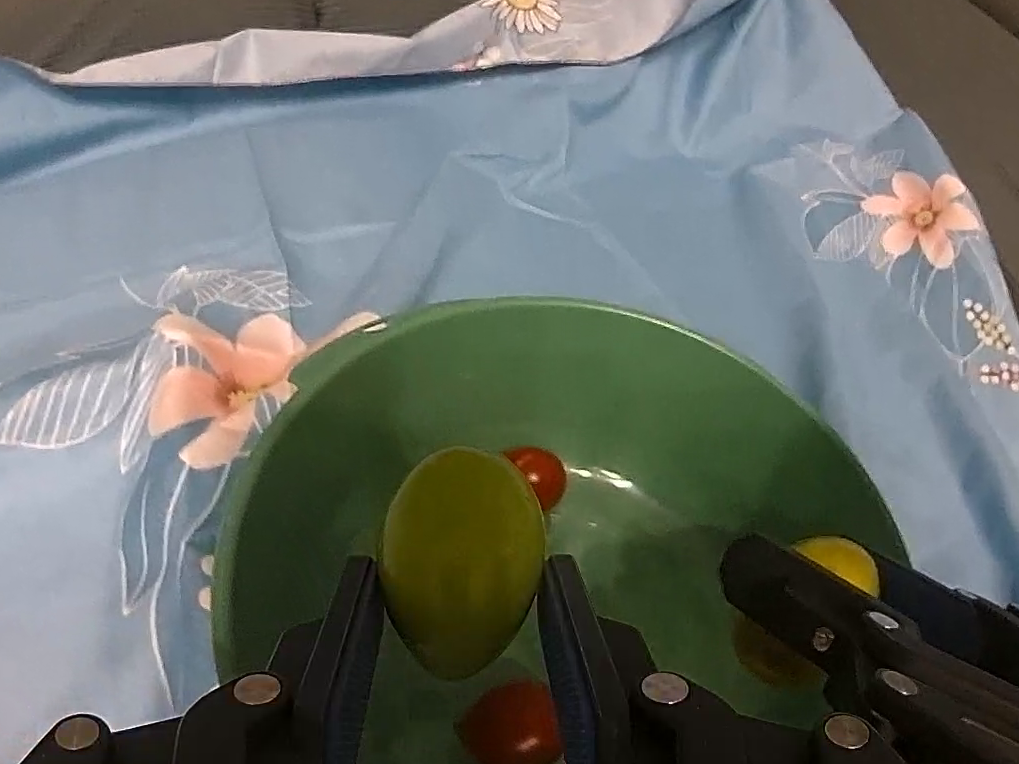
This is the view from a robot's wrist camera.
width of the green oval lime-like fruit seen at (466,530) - 3.0 cm.
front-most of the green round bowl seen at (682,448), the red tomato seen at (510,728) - The red tomato.
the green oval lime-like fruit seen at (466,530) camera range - 10.8 cm.
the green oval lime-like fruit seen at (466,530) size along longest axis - 4.4 cm.
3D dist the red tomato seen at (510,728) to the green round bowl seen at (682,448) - 12.6 cm.
